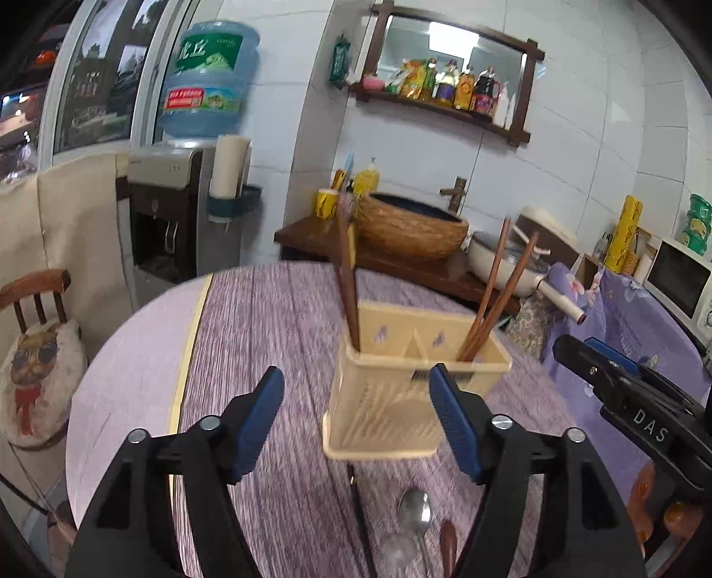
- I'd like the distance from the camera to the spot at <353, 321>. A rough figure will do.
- 219 mm
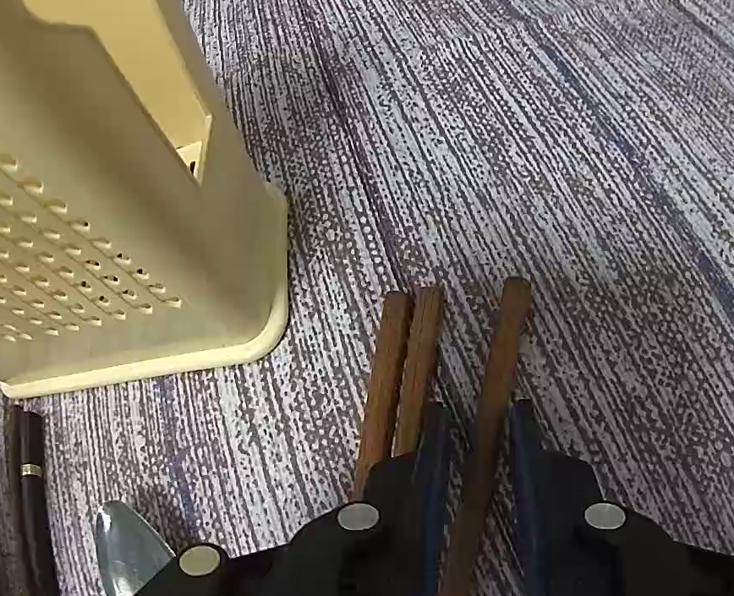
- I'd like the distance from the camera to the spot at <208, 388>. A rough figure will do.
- 152 mm
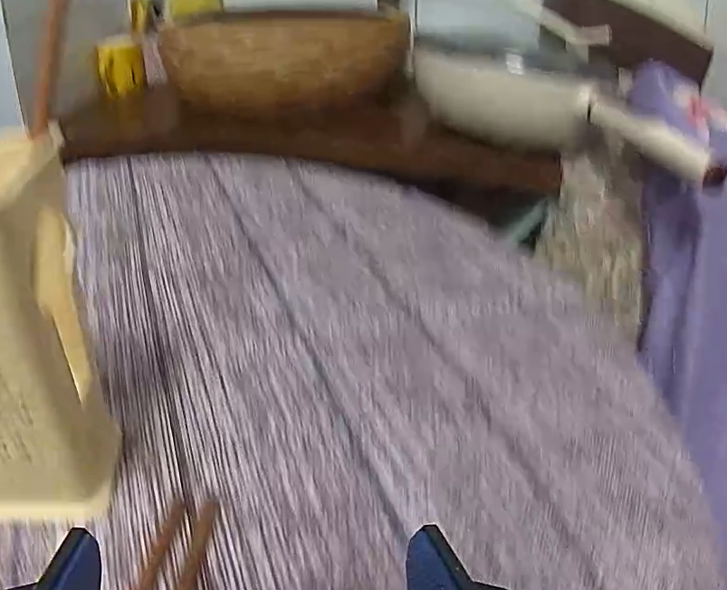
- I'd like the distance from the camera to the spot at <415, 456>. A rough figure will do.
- 262 mm
